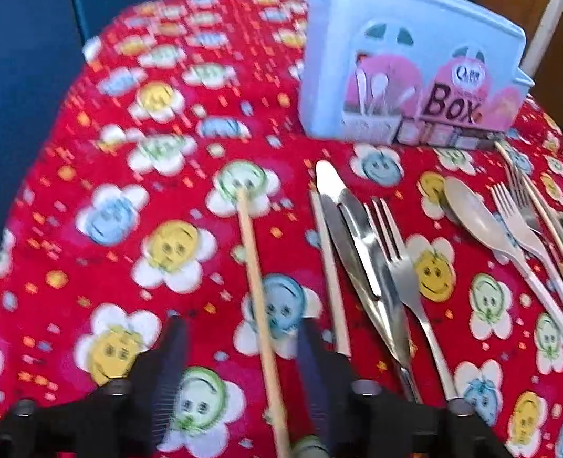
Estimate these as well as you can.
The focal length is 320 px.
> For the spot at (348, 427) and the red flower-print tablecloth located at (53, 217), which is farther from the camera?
The red flower-print tablecloth located at (53, 217)
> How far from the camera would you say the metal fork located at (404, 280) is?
Roughly 155 mm
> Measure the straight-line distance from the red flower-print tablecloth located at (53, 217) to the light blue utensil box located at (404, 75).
Roughly 223 mm
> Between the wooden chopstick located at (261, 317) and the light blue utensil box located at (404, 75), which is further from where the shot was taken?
The light blue utensil box
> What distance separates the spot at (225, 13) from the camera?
Roughly 327 mm
